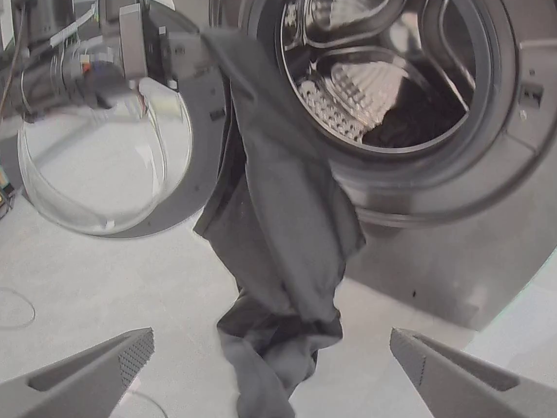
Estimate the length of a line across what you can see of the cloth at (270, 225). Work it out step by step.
Real size ≈ 15.5 cm
Edge pixels: (207, 240), (354, 207)
Size in pixels = sqrt((354 - 207)^2 + (240 - 207)^2) = 151 px
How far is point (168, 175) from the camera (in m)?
0.414
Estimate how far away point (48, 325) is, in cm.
67.2
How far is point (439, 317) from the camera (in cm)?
42.4
